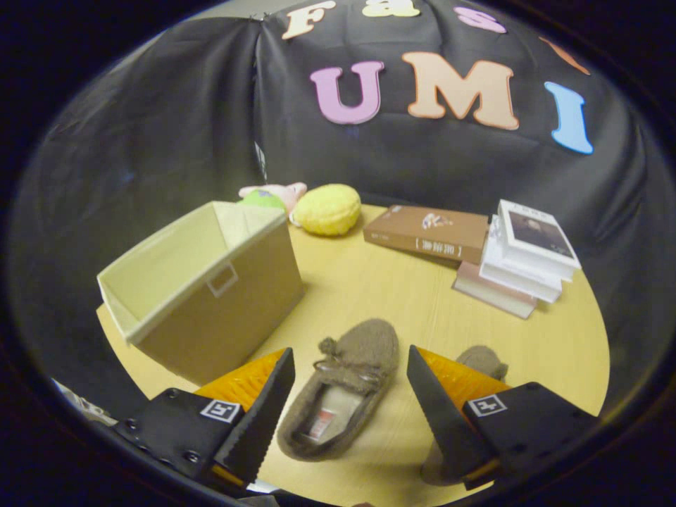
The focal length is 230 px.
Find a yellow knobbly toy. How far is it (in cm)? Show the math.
Position in the image: (327, 210)
Opposite edges: (293, 209), (360, 209)
Size in the image = 360 − 293 = 67 px
Real size ≈ 15.9 cm
Distance from the camera = focal length × real size ÷ size in the image = 230 × 15.9 ÷ 67 = 54.6 cm
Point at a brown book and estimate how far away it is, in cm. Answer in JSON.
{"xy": [440, 233], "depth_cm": 44.9}
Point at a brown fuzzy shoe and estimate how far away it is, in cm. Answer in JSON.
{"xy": [336, 400], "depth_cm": 23.9}
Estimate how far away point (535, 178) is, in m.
0.516
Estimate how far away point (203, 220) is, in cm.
36.6
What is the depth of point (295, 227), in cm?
61.3
